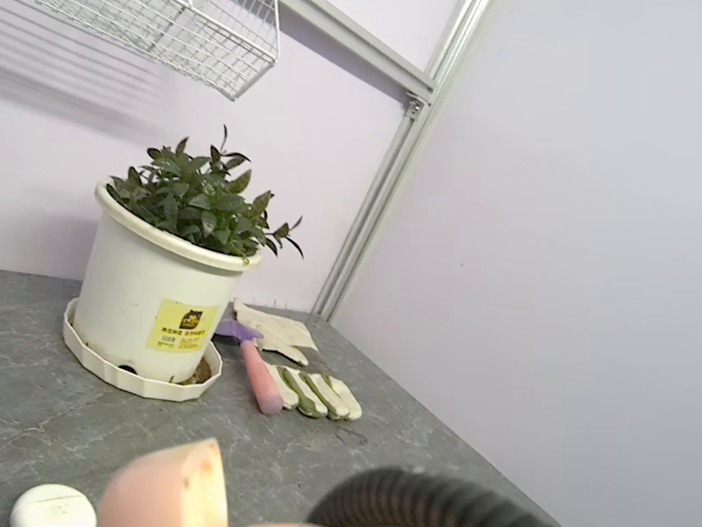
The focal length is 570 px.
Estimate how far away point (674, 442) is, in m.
0.683
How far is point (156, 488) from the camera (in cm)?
7.8
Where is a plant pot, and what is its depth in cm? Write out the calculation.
Location: (158, 284)
Edges: (110, 363), (173, 235)
Size in pixels = √((173 − 110)² + (363 − 235)²) = 143 px
Real size ≈ 13.2 cm
Depth = focal length × real size ÷ size in pixels = 570 × 13.2 ÷ 143 = 52.6 cm
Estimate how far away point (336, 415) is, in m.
0.656
